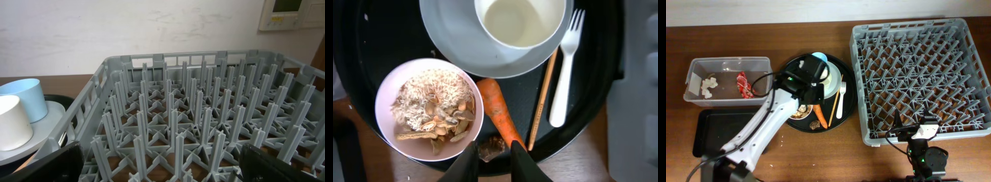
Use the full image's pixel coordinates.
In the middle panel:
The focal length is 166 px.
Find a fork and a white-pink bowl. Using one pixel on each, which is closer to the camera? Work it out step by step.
Fork: at (564, 76), depth ~ 22.8 cm
White-pink bowl: at (429, 109), depth ~ 20.2 cm
Depths: 20.2 < 22.8
Closer to the camera: white-pink bowl
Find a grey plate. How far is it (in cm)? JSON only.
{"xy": [455, 48], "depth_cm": 22.2}
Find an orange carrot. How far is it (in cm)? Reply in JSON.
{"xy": [500, 112], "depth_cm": 21.3}
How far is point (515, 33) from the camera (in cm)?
22.4
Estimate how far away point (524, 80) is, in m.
0.23
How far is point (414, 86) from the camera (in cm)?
20.6
